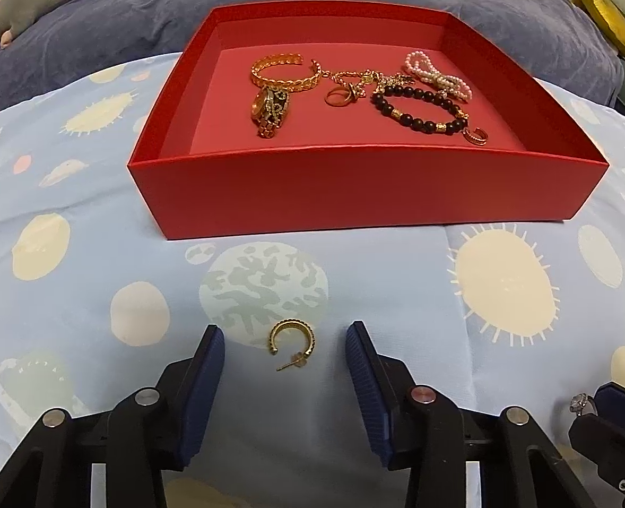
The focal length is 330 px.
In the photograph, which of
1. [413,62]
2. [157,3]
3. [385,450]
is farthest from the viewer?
[157,3]

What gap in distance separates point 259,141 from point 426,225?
0.357 feet

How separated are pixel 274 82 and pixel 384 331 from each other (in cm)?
18.9

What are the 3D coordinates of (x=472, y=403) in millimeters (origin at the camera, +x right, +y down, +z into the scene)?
(65, 59, 111)

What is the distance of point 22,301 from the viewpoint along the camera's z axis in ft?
0.40

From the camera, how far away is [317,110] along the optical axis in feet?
0.69

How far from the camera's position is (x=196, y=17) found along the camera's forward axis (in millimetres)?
539

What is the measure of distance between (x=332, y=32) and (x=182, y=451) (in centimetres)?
34.0

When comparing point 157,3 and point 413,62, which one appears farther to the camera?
point 157,3

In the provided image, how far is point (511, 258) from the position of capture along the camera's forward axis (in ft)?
0.49

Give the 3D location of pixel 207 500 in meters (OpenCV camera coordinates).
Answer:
(-0.035, 0.087, 0.087)

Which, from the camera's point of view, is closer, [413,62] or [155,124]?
[155,124]

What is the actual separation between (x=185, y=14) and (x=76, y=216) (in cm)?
63.7

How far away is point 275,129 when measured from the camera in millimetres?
196

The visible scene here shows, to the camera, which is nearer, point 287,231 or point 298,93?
point 287,231

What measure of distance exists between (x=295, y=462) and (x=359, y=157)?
112 millimetres

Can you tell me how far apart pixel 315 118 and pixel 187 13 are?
1.967 ft

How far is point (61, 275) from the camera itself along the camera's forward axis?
0.13 m

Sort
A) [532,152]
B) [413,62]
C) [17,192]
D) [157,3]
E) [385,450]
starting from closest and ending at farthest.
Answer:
[385,450], [532,152], [17,192], [413,62], [157,3]

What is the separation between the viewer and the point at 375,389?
0.08m

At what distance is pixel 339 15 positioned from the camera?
25.6 cm

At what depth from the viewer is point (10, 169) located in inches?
6.95

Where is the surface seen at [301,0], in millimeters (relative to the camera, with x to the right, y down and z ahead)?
(-5, -237, 241)
